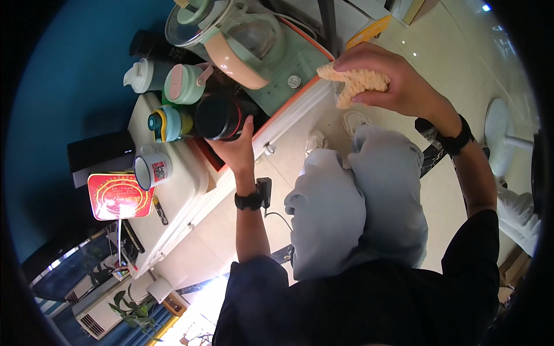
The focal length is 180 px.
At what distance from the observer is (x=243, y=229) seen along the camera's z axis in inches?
14.36

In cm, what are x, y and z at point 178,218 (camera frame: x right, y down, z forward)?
(-25.7, 11.8, 41.7)

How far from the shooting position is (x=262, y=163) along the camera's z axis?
81.4cm

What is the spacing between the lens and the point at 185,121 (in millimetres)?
325

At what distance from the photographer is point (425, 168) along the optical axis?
1.886 feet

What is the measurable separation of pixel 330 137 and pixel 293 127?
0.157 m

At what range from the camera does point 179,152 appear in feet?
1.167

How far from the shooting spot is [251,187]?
1.176 feet

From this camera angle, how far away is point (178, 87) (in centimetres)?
26.7

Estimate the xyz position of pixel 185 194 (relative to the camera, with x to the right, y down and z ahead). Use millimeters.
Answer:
(-202, 45, 366)

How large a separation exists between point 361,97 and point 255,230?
1.031 feet

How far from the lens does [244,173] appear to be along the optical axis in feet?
1.121

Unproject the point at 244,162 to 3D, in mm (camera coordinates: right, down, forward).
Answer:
(-57, -24, 333)

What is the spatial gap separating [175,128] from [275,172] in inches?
21.32

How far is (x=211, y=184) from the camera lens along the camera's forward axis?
48.4cm
